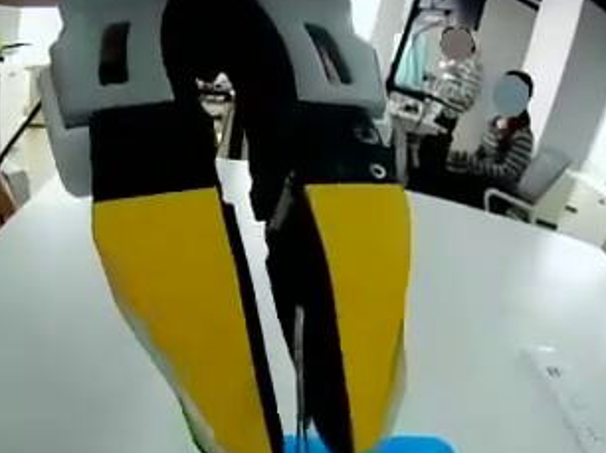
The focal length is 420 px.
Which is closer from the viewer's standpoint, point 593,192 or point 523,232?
point 523,232

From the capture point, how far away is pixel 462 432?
0.26 metres

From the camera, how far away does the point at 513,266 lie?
583 millimetres

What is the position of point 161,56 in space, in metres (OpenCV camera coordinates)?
(-0.029, -0.038, 0.081)

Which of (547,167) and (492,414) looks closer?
(492,414)

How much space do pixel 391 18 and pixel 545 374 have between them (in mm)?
4269

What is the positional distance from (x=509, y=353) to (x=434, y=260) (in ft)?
0.58

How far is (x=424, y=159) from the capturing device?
7.595ft

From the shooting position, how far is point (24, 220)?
1.350 feet

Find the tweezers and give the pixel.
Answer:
[302,408]

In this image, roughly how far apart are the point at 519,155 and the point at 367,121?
214.8cm

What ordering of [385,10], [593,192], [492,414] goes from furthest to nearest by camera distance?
[385,10] > [593,192] > [492,414]

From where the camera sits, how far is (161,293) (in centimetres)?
6.5

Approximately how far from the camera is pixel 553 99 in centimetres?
339.8

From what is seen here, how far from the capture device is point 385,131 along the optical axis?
9.5cm

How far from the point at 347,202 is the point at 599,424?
1.276 ft

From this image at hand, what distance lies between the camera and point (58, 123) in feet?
0.24

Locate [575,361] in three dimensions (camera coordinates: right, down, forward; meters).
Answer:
(0.311, 0.135, 0.385)
